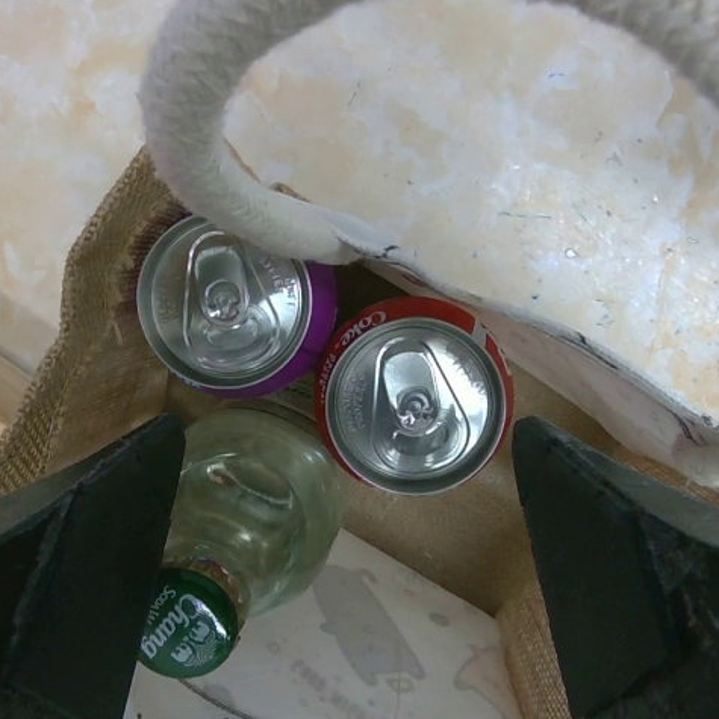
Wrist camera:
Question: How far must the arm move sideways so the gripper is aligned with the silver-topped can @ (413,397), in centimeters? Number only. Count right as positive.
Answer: 1.9

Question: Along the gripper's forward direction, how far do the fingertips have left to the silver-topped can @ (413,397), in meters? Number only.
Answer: 0.023

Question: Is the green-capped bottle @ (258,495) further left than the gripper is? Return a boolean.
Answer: True

